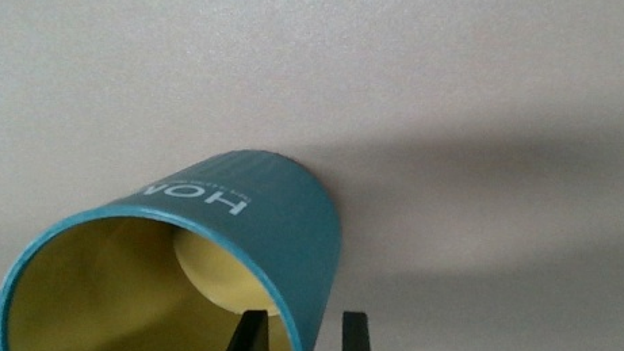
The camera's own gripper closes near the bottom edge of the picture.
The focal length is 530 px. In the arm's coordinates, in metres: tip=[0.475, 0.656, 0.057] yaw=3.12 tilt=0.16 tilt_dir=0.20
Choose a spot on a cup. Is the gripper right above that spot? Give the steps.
Cup: pixel (190, 273)
Where the gripper would land: (307, 343)
Gap right in the picture ≈ -0.063 m
Gap up in the picture ≈ 0.000 m
Picture right, in the arm's axes = (cos(yaw), sin(yaw)) = (cos(3.12), sin(3.12)) = (-1.000, 0.022)
Picture up, in the arm's axes = (-sin(yaw), cos(yaw)) = (-0.022, -1.000)
Move = gap right × picture right + gap up × picture up = -0.063 × (-1.000, 0.022) + 0.000 × (-0.022, -1.000) = (0.063, -0.001) m
Target = tip + move = (0.475, 0.656) + (0.063, -0.001) = (0.538, 0.655) m
Length of the move = √(0.063² + (-0.001)²) = 0.063 m
Lined up (within 0.02 m)? 0.063 ≥ 0.02, so no
